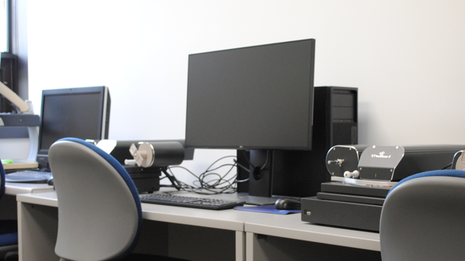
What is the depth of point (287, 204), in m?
1.764
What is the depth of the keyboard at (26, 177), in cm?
274.2
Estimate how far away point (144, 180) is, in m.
2.322
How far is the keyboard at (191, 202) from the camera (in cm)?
192.4
